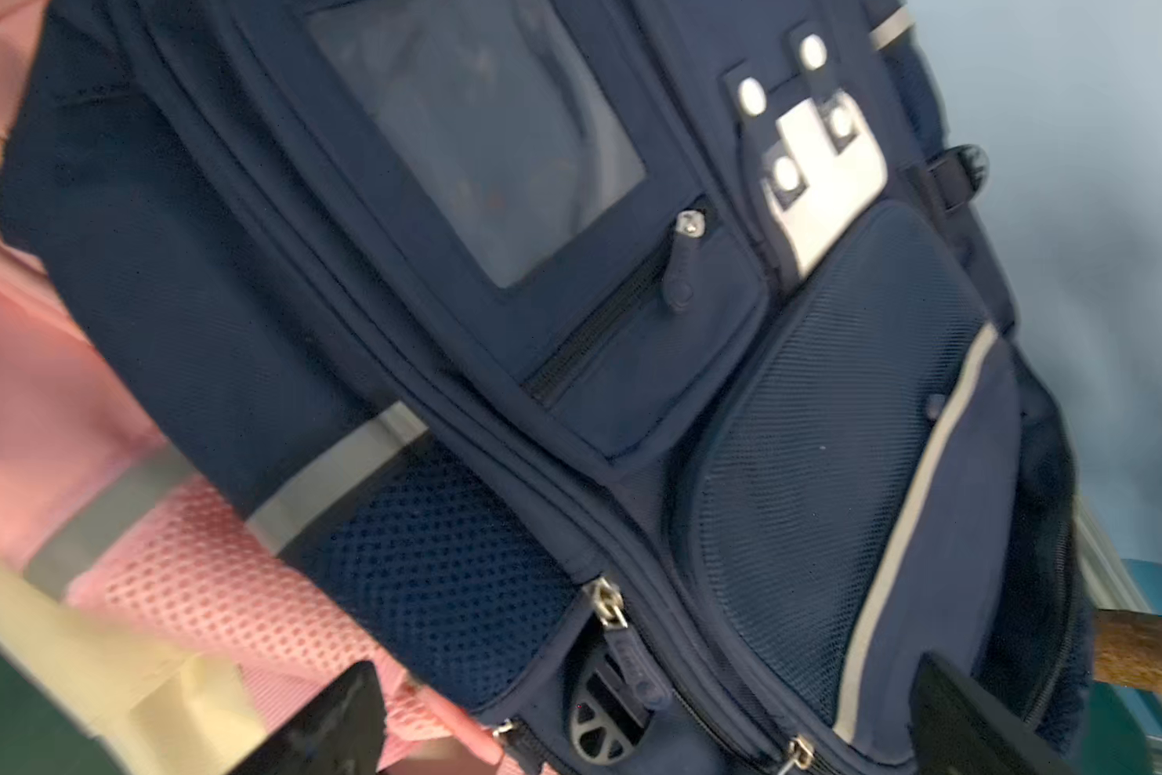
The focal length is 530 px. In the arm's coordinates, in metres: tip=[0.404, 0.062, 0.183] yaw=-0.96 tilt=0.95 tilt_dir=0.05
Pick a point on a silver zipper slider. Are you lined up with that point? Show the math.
Silver zipper slider: at (643, 674)
Spot straight below the gripper: (518, 598)
Error right in the picture ≈ 0.038 m
Error up in the picture ≈ -0.021 m
Picture right, in the arm's axes = (cos(yaw), sin(yaw)) = (cos(-0.96), sin(-0.96)) = (0.574, -0.819)
Picture up, in the arm's axes = (-sin(yaw), cos(yaw)) = (0.819, 0.574)
Move = error right × picture right + error up × picture up = 0.038 × (0.574, -0.819) + (-0.021) × (0.819, 0.574) = (0.005, -0.043) m
Target = tip + move = (0.404, 0.062) + (0.005, -0.043) = (0.409, 0.019) m
Length of the move = √(0.005² + (-0.043)²) = 0.043 m
Lined up (within 0.02 m)? 0.043 ≥ 0.02, so no
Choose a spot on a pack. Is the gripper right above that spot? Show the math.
Pack: at (486, 191)
Spot straight below the gripper: (518, 598)
Error right in the picture ≈ -0.019 m
Error up in the picture ≈ 0.105 m
Picture right, in the arm's axes = (cos(yaw), sin(yaw)) = (cos(-0.96), sin(-0.96)) = (0.574, -0.819)
Picture up, in the arm's axes = (-sin(yaw), cos(yaw)) = (0.819, 0.574)
Move = error right × picture right + error up × picture up = -0.019 × (0.574, -0.819) + 0.105 × (0.819, 0.574) = (0.075, 0.076) m
Target = tip + move = (0.404, 0.062) + (0.075, 0.076) = (0.479, 0.138) m
Length of the move = √(0.075² + 0.076²) = 0.107 m
Lined up (within 0.02 m)? 0.107 ≥ 0.02, so no
